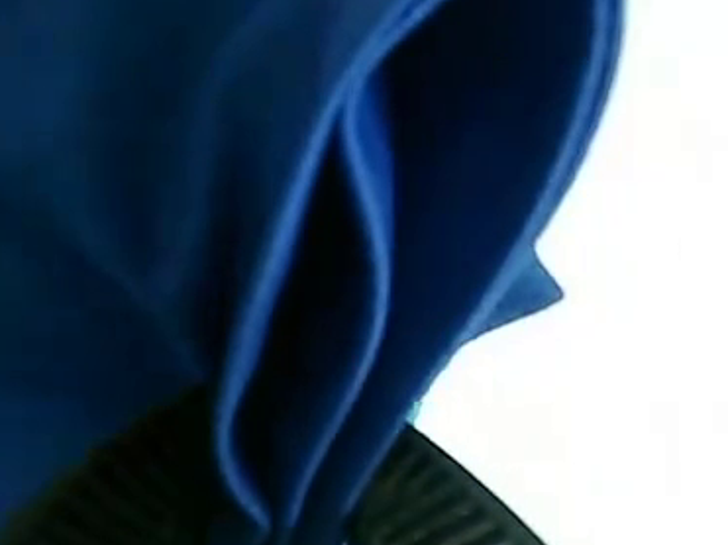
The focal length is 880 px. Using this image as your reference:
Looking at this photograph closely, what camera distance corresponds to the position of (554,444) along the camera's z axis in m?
0.317

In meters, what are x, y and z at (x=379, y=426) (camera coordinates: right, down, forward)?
(0.002, 0.020, 0.115)

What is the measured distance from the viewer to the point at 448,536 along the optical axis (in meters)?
0.097

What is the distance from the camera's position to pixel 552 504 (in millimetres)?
318

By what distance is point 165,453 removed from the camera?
0.111m

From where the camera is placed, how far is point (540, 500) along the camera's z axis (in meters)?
0.315

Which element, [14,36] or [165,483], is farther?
[14,36]

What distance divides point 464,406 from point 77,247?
0.558 feet

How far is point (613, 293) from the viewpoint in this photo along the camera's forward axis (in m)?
0.328

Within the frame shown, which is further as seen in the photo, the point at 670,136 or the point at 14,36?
the point at 670,136

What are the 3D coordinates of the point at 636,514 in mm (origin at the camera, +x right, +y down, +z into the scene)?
(103, 92, 340)

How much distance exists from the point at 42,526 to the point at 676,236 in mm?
295

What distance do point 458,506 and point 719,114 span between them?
29.5cm

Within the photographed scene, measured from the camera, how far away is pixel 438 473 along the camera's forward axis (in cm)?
10.8

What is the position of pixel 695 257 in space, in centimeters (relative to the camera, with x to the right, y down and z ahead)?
(12.8, -0.6, 35.0)

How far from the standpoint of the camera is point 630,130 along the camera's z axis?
328 millimetres

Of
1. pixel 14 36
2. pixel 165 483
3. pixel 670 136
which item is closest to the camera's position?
pixel 165 483

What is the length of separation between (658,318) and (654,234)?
32mm

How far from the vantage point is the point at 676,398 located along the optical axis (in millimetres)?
348

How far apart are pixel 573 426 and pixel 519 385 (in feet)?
0.102

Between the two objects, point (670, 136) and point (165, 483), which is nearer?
point (165, 483)

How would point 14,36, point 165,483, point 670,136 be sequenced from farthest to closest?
point 670,136 → point 14,36 → point 165,483

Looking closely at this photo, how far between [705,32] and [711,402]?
0.144 m
